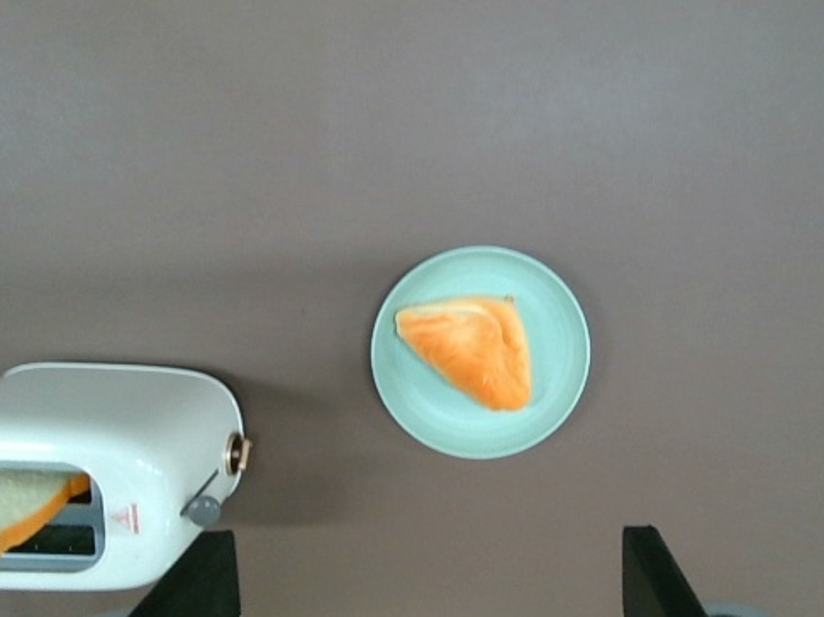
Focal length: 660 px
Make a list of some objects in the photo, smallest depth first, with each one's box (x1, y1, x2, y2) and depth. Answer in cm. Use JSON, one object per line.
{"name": "bread slice", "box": [395, 297, 532, 410], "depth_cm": 57.2}
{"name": "light green plate", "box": [371, 246, 590, 459], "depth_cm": 61.8}

